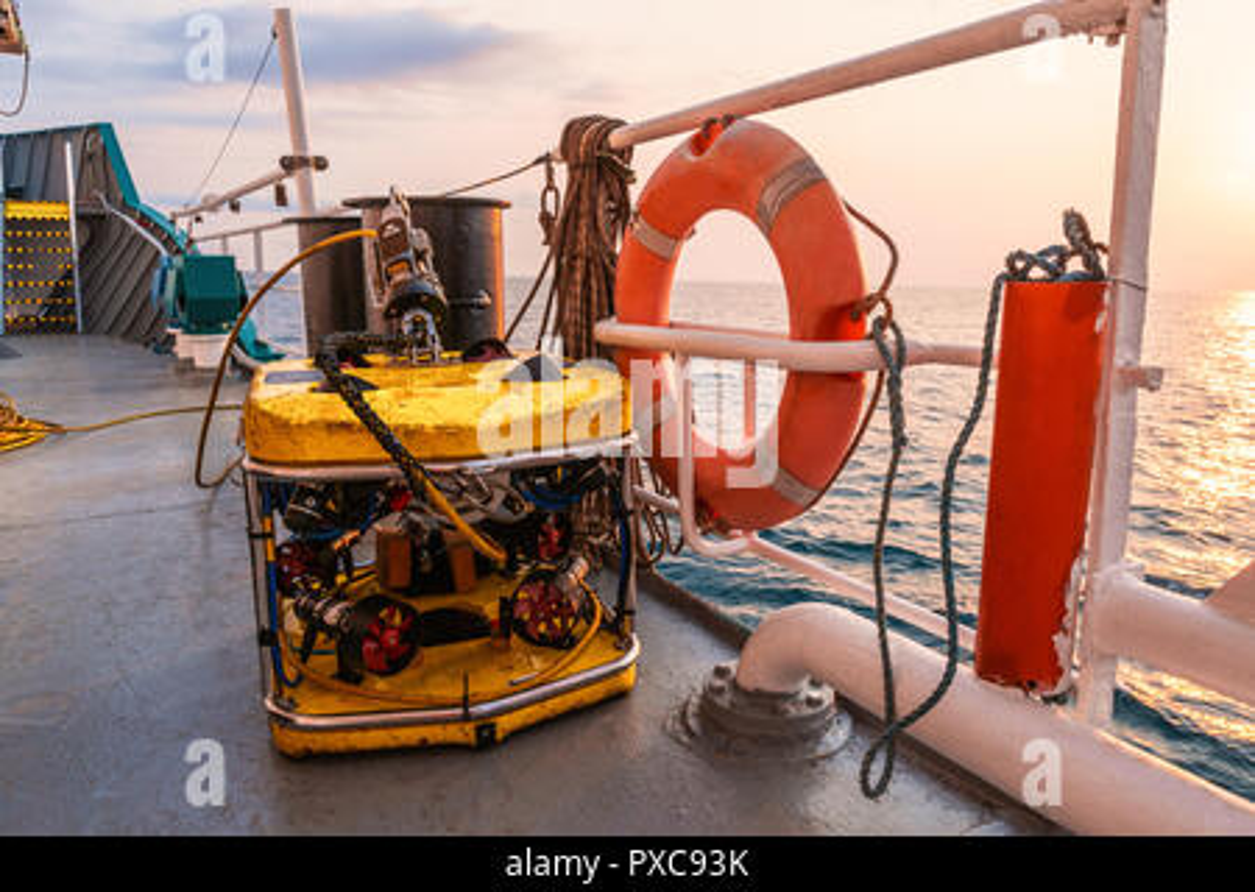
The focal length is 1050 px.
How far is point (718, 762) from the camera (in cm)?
171.7
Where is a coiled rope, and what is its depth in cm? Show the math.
Position in the image: (587, 232)
Edge pixels: (573, 358), (601, 115)
Size in pixels = sqrt((601 - 573)^2 + (358 - 115)^2) = 245 px
Actual size ≈ 56.6 cm
Depth = focal length * actual size / size in pixels = 1050 * 56.6 / 245 = 242.6 cm
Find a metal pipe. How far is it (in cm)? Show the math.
Position in the image: (779, 347)
Edge pixels: (598, 335), (980, 360)
Size in pixels = sqrt((980 - 598)^2 + (360 - 335)^2) = 383 px
Actual size ≈ 64.4 cm
Depth = focal length * actual size / size in pixels = 1050 * 64.4 / 383 = 176.6 cm
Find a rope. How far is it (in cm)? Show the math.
Position in the image: (960, 444)
Edge pixels: (865, 795), (1072, 210)
Size in pixels = sqrt((1072 - 865)^2 + (795 - 210)^2) = 621 px
Actual size ≈ 85.3 cm
Depth = focal length * actual size / size in pixels = 1050 * 85.3 / 621 = 144.2 cm
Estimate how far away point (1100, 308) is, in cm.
140.3
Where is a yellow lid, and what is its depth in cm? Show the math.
Position in the image: (430, 411)
Edge pixels: (244, 419), (628, 405)
Size in pixels = sqrt((628 - 244)^2 + (419 - 405)^2) = 384 px
Actual size ≈ 60.6 cm
Depth = focal length * actual size / size in pixels = 1050 * 60.6 / 384 = 165.7 cm
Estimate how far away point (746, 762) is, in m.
1.718
